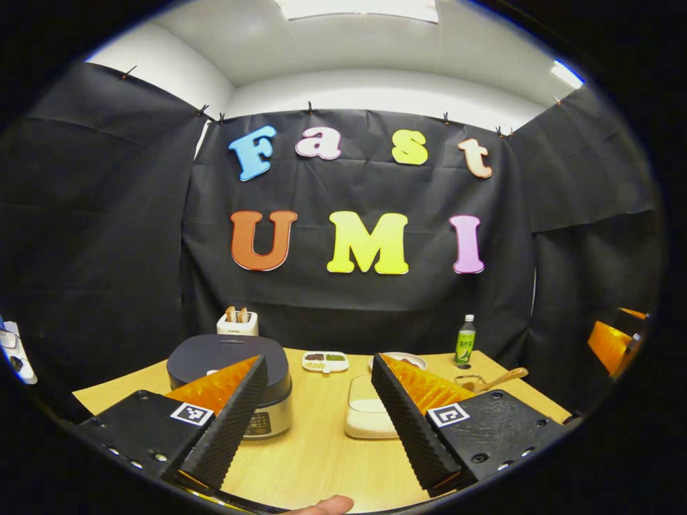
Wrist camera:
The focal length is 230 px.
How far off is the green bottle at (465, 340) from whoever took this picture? about 0.661 m
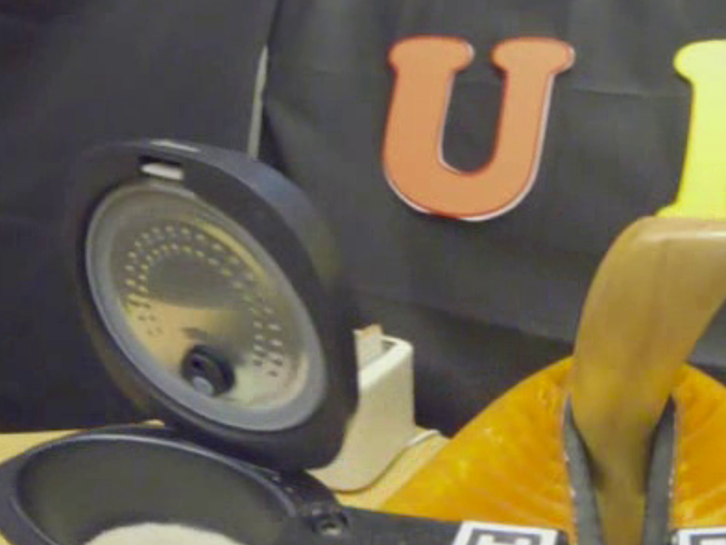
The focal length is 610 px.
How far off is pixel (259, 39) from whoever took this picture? about 1.005 m
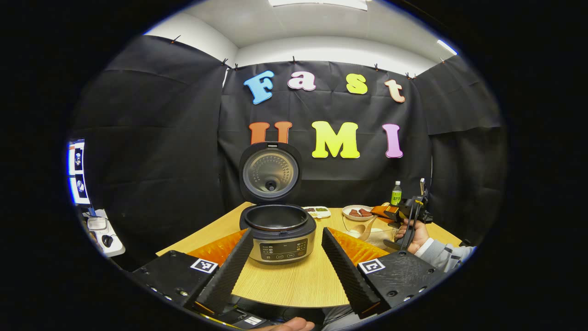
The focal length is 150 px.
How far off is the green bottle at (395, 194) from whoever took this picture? about 0.700 m
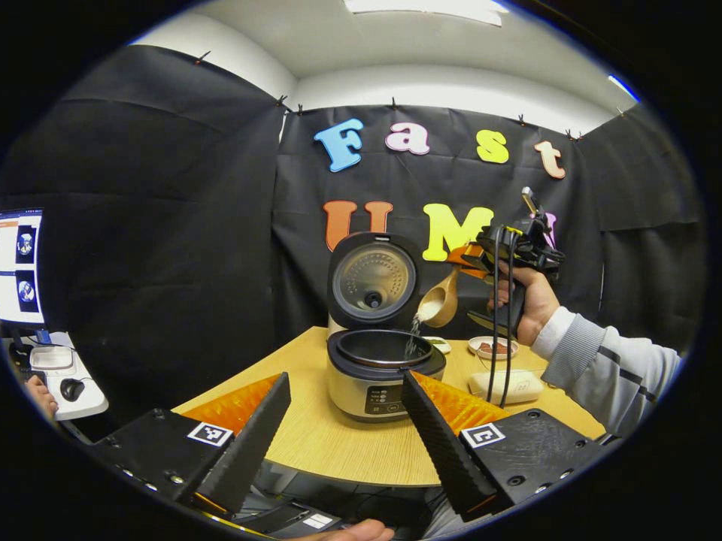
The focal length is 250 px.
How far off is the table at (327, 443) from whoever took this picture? about 0.296 m
